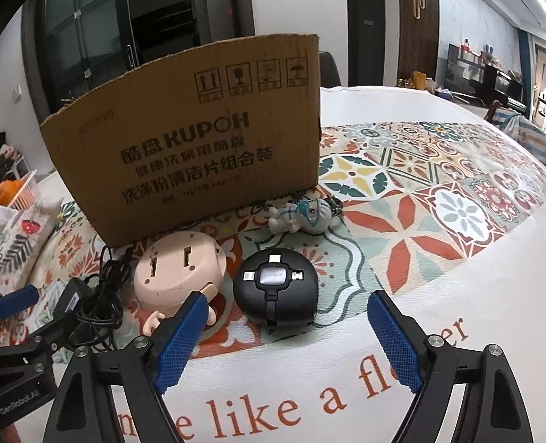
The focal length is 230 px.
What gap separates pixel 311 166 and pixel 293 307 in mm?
135

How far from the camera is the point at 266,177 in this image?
204 millimetres

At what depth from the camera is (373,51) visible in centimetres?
221.4

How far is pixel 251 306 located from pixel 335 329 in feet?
0.18

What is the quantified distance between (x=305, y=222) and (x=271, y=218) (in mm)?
28

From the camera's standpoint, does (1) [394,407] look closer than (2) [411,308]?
Yes

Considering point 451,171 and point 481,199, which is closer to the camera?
point 481,199

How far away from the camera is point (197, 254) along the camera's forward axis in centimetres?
14.3

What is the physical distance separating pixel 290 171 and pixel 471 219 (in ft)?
0.66

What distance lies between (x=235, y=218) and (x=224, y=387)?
14.5cm

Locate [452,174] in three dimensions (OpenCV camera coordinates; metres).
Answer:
(0.237, -0.066, 0.237)

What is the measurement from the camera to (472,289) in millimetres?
129

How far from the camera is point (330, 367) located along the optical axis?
115 mm

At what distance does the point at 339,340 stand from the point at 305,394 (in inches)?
1.58

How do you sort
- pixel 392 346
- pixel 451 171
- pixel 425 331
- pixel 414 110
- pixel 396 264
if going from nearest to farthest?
pixel 392 346
pixel 425 331
pixel 396 264
pixel 451 171
pixel 414 110

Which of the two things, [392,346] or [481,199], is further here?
[481,199]

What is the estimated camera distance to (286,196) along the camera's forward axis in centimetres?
22.9

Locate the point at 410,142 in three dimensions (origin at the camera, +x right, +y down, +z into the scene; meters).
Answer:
(0.211, -0.126, 0.302)

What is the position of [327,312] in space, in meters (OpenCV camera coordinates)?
(0.035, 0.060, 0.141)

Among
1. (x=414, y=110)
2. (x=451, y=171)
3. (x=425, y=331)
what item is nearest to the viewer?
(x=425, y=331)

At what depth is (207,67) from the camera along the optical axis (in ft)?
0.41

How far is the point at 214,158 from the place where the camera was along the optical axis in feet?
0.58

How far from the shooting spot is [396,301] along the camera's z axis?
13.8cm
